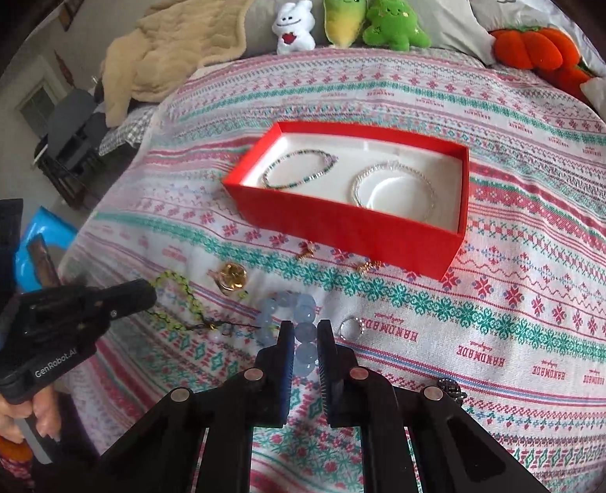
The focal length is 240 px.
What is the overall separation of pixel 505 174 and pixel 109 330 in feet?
1.481

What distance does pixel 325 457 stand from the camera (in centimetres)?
10.2

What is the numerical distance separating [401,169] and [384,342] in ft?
0.419

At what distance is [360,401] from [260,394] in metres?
0.033

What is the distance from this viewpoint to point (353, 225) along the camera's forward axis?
15.1 cm

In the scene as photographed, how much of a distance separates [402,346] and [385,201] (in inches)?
3.91

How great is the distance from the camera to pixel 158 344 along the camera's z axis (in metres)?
0.177

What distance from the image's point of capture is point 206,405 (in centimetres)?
6.2

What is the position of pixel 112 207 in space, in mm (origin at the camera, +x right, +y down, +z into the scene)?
(-346, -80, 336)

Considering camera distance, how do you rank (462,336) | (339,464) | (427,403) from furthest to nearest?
(462,336) > (339,464) > (427,403)

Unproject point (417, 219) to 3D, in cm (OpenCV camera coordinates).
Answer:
(7.5, -1.9, 14.7)

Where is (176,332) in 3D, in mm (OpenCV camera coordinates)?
(-111, 73, 180)

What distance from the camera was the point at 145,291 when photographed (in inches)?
5.82

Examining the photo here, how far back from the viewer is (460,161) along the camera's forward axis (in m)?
0.151

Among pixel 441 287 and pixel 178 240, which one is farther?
pixel 178 240

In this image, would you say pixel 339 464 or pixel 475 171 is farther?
pixel 475 171

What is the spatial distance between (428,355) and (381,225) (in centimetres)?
8.8

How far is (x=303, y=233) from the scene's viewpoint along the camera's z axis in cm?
19.3

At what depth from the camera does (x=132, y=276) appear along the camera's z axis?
0.229 metres

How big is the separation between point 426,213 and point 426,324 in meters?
0.074

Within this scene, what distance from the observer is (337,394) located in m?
0.068

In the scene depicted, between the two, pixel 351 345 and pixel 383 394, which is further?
pixel 351 345

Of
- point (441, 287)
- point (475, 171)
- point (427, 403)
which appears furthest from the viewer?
point (475, 171)
